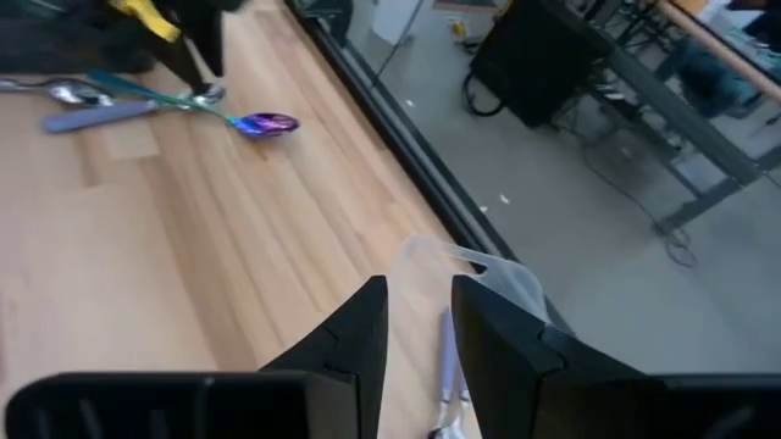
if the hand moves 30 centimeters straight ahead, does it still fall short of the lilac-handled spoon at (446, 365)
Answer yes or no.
no
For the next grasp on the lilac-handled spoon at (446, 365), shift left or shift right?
right
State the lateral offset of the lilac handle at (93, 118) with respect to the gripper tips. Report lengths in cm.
28.8 centimeters left
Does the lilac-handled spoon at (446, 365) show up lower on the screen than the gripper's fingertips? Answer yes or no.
yes
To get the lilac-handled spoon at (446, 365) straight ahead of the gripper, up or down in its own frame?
down
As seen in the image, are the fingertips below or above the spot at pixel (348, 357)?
above
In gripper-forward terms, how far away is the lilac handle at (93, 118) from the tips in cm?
28.2 centimeters
